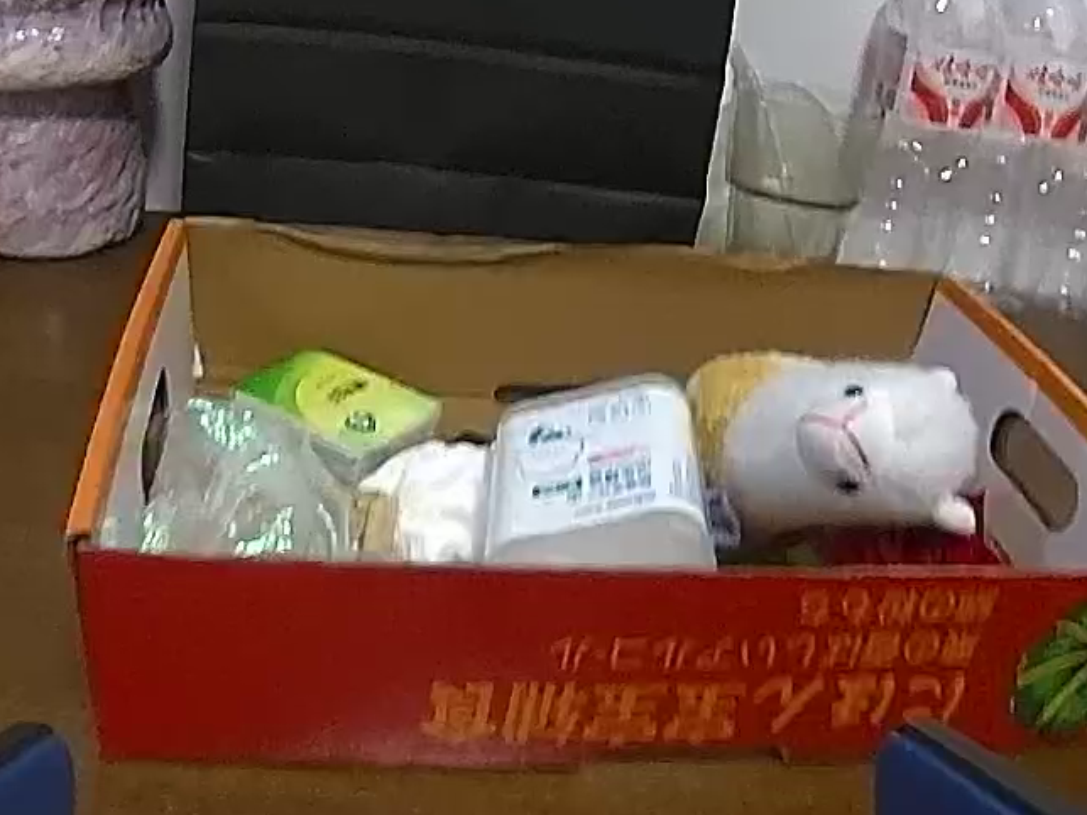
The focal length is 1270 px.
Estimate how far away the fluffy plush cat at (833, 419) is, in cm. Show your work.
Physical size ≈ 5.0 cm
Opposite edges: (832, 361), (836, 526)
Apparent size = √((836 - 832)² + (526 - 361)²) = 165 px
Depth = focal length · physical size / apparent size = 1270 · 5.0 / 165 = 38.5 cm
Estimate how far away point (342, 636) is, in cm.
30.6
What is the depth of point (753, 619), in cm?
31.7
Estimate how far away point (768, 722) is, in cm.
33.9
